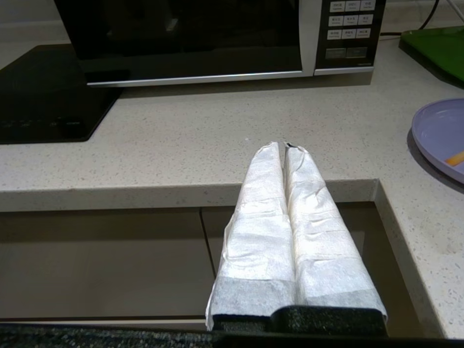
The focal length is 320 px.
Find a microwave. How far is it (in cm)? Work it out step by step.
Position in the image: (152, 39)
Edge pixels: (70, 40), (377, 40)
Apparent span = 377 - 70 = 307 px
True span ≈ 47.8 cm
Distance = focal length * true span / apparent span = 320 * 47.8 / 307 = 49.8 cm
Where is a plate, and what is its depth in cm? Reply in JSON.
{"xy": [458, 123], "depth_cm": 43.6}
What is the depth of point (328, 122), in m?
0.473
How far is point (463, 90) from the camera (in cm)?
52.4
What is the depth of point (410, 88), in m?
0.537
